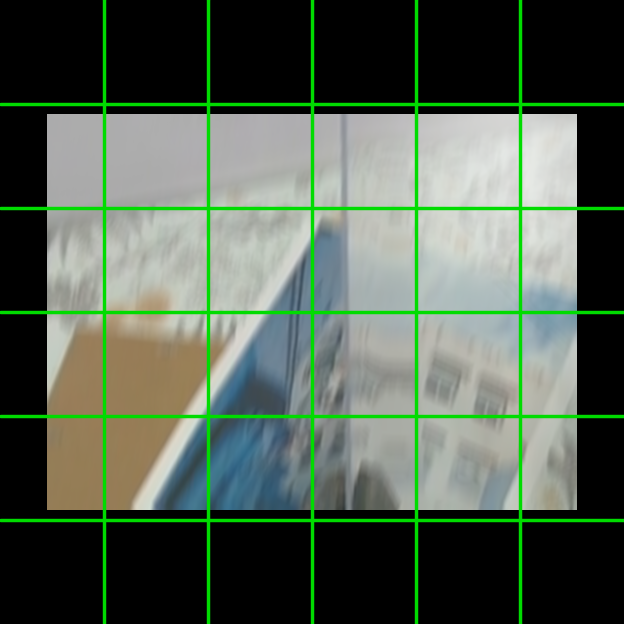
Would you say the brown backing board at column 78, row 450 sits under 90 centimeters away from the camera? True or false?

True

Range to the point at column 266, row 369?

64 centimeters

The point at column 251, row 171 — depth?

76 centimeters

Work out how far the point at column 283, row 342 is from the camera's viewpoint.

65 centimeters

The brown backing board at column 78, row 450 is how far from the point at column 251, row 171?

33 centimeters

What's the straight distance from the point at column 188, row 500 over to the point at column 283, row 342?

16 centimeters

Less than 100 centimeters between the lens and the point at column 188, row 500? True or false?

True

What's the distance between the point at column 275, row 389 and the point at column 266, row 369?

2 centimeters

